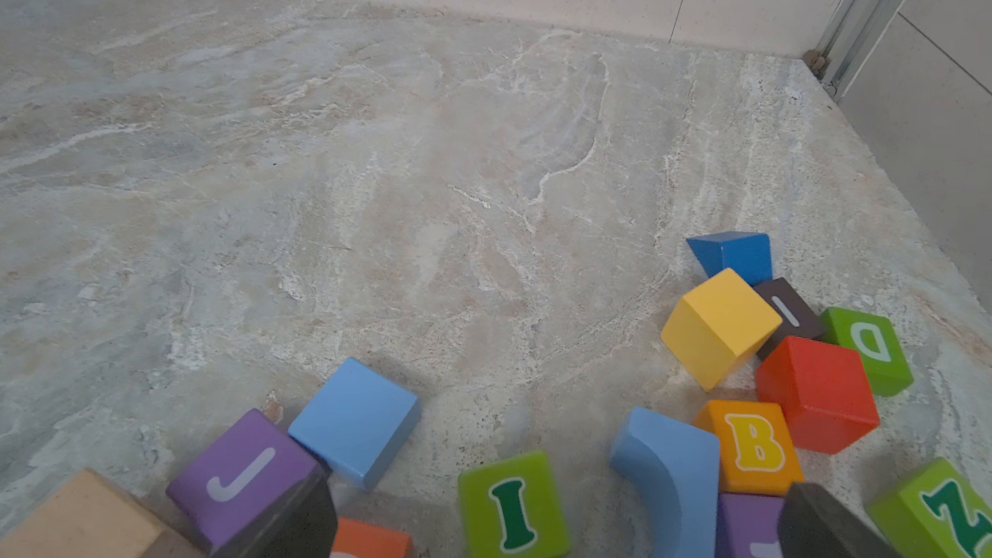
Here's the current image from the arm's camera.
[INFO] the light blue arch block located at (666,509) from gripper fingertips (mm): 70
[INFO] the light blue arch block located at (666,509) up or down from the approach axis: down
